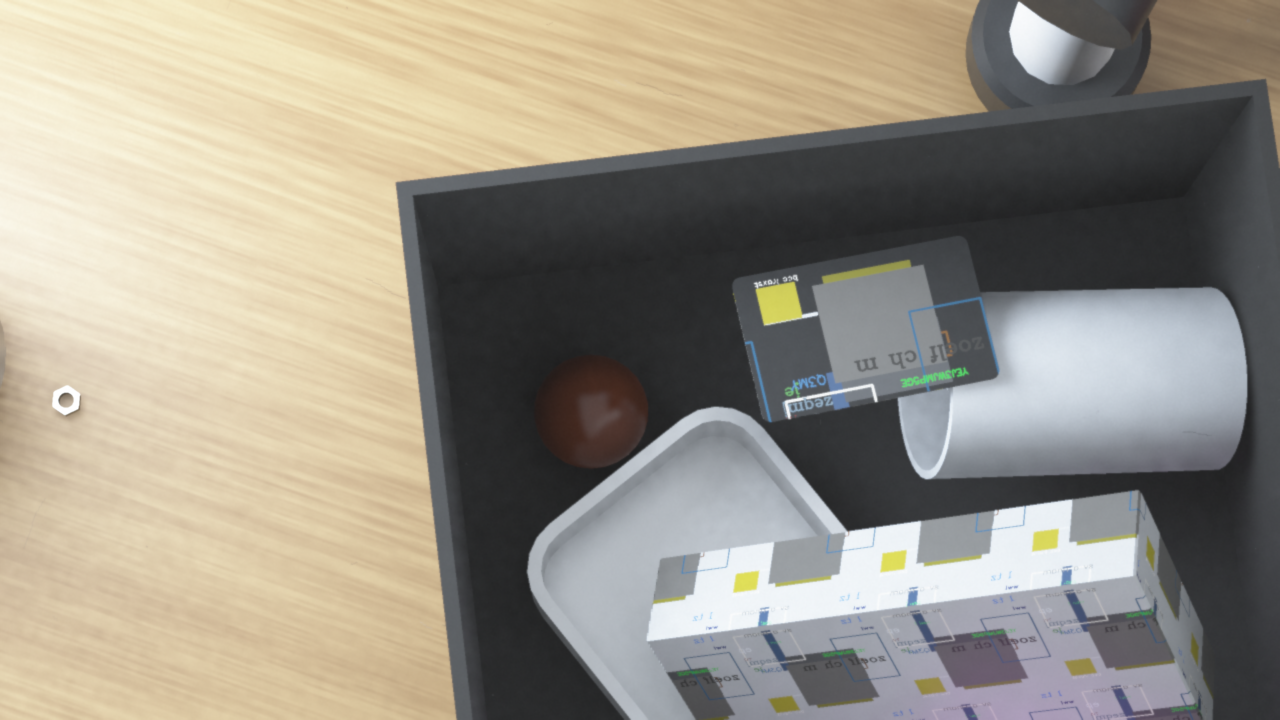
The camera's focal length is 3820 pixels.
Please give distance of the mug at <1091, 388> from the card at <865, 329>.
0.08 meters
i need the depth for the card at <865, 329>
1.35 meters
At what distance from the camera does the box at <941, 622> appear?
1.29 meters
dist the box at <941, 622> to the nut at <58, 397>?
0.37 meters
Roughly how far is the spot at pixel <888, 358> from the spot at pixel <376, 261> in the actual scene?
0.23 meters
How far away does the spot at pixel <792, 414> sit from the point where this was shot?
1.34 meters
From where this photo was taken, how far away is the nut at <58, 397>?
1.46 meters
